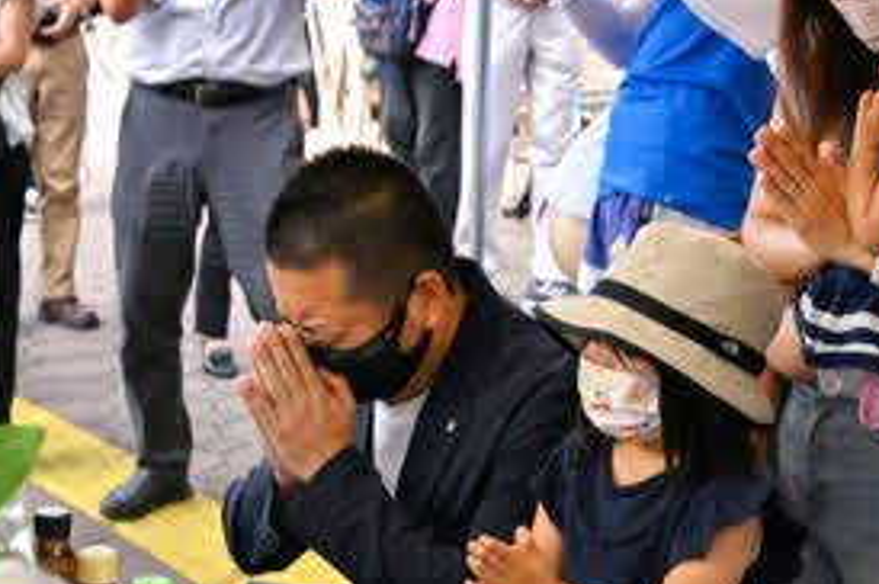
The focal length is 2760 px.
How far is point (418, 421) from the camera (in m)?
3.308
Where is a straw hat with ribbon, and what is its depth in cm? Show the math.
Location: (684, 312)
Edges: (546, 303), (768, 341)
Span in the image = √((768 − 546)² + (341 − 303)²) = 225 px
Physical span ≈ 24.0 cm
Distance from the camera = focal length × physical span / span in the image = 2760 × 24.0 / 225 = 294.4 cm
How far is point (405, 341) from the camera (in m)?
3.236
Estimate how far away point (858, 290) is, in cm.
307.9
